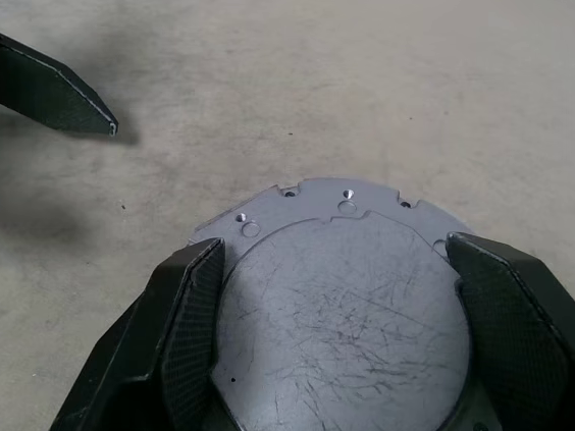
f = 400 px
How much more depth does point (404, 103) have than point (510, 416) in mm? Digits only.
110
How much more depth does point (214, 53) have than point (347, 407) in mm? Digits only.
123
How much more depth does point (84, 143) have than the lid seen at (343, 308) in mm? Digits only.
75
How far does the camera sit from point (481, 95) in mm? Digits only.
186
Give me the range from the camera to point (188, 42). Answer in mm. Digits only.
207
